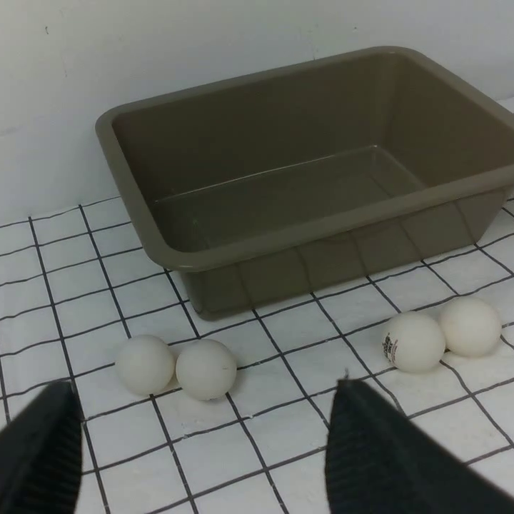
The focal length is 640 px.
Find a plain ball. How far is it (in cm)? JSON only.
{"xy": [207, 366], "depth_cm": 41.8}
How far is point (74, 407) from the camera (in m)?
0.108
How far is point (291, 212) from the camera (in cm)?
57.4
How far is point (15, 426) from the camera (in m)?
0.096
